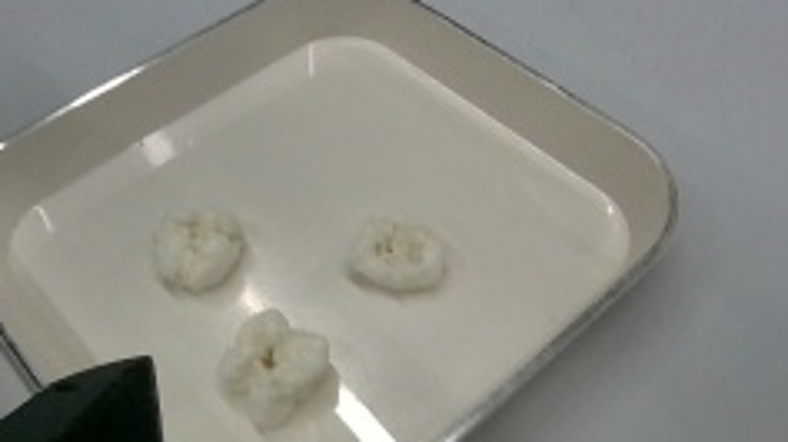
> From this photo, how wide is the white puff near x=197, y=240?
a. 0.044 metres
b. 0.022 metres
b
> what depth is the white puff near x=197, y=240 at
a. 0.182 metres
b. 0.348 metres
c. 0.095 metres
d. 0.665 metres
a
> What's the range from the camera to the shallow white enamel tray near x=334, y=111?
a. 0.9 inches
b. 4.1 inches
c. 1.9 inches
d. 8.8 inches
d
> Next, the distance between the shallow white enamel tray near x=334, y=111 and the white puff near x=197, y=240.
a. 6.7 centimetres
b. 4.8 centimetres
a
